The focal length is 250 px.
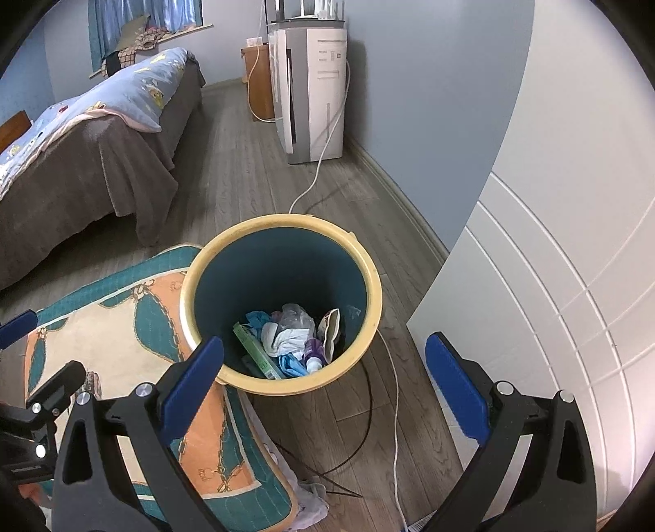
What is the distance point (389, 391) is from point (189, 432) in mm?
387

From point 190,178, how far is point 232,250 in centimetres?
81.5

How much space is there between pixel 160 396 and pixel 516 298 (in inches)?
12.52

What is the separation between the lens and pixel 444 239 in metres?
0.591

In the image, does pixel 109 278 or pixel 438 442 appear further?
pixel 438 442

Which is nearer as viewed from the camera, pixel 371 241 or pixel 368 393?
pixel 368 393

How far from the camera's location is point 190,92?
121.9 cm

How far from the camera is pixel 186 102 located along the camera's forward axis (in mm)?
1129

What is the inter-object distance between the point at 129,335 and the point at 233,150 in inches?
41.49

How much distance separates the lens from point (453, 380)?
0.253 ft

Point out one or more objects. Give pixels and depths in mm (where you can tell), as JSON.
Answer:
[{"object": "white panelled door", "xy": [552, 287]}, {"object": "white appliance", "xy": [315, 90], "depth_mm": 735}, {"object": "small purple bottle", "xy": [313, 354], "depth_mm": 402}]

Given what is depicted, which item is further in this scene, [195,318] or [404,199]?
[404,199]

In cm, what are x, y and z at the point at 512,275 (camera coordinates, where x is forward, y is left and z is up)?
(22.6, -21.3, -0.9)

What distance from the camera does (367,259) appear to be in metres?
0.332

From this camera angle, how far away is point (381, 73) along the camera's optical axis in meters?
0.595

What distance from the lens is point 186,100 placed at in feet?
3.705

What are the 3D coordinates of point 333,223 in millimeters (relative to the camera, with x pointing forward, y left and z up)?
(754, -30, 135)

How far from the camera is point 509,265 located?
22.9 centimetres
